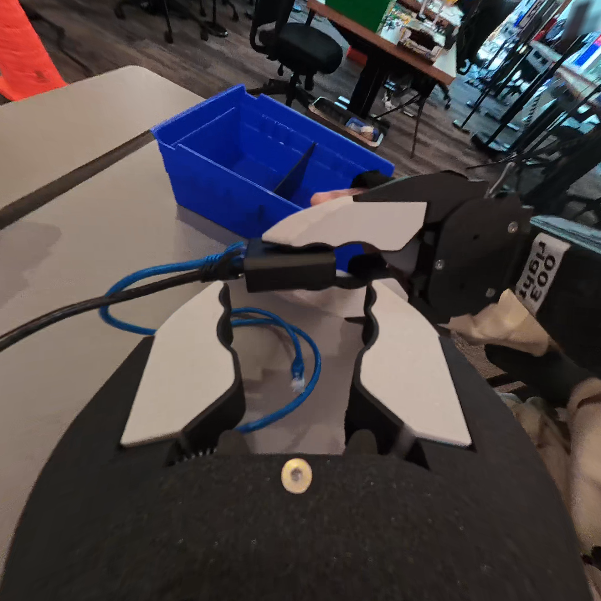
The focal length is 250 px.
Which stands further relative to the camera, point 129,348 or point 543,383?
point 543,383

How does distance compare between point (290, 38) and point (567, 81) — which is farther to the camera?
point (567, 81)

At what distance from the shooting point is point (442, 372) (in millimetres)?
75

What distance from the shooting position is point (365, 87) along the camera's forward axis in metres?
1.330

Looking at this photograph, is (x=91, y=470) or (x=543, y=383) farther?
(x=543, y=383)

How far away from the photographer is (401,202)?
0.136 m

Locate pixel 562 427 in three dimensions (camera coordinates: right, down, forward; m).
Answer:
(0.367, 0.178, 0.353)

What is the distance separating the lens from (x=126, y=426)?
61 millimetres

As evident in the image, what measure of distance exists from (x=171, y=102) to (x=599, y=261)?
66.2 cm

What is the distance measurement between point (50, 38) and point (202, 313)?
2717 mm

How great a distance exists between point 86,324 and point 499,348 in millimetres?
552

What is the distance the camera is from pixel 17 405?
0.698 ft

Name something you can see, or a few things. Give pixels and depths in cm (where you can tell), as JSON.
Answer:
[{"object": "clear plug", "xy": [298, 385]}, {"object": "blue plastic bin", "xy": [208, 182], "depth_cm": 31.0}, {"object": "thin blue ethernet cord", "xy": [153, 272]}, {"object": "thicker black cable", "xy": [65, 312]}, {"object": "small black box-shaped switch", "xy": [289, 272], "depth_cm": 13.9}, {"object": "pale grey tabletop", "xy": [97, 234], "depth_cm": 31.3}]

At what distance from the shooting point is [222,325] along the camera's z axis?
3.76 inches

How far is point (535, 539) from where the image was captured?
0.145ft

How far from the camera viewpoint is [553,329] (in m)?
0.114

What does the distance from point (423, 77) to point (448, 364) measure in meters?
1.721

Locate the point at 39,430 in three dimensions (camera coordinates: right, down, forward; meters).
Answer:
(-0.216, 0.108, 0.209)
